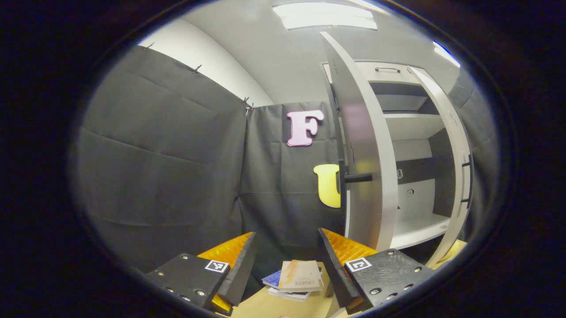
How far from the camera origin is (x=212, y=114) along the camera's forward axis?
85.1 centimetres

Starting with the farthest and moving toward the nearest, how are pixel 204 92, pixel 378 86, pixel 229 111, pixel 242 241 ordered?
pixel 229 111 > pixel 204 92 > pixel 378 86 > pixel 242 241

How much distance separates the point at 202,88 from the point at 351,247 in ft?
3.836

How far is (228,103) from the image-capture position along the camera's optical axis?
1013 mm

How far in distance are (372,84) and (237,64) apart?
2024 millimetres

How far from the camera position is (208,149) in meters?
0.788

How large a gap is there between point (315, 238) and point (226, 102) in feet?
4.303

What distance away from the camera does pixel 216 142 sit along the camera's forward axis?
2.801 feet

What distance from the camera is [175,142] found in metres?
0.586

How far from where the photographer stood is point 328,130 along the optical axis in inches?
37.38

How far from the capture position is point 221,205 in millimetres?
790

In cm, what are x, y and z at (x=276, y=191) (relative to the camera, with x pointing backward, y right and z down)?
(-92.1, -5.0, 22.5)

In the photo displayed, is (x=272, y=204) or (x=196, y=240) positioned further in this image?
(x=272, y=204)

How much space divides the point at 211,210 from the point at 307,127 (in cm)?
90.3

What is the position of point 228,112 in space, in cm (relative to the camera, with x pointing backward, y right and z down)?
(-100.5, -43.6, -43.9)

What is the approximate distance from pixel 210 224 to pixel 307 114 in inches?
43.44

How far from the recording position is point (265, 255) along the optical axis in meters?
0.808

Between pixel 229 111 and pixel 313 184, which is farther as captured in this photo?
pixel 229 111

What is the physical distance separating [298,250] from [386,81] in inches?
45.37

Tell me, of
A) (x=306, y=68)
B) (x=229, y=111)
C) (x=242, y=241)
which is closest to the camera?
(x=242, y=241)

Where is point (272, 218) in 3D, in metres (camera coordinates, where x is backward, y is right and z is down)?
(-0.876, -0.077, 0.438)

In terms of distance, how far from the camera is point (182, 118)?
63.3cm

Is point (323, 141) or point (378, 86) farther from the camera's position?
point (323, 141)
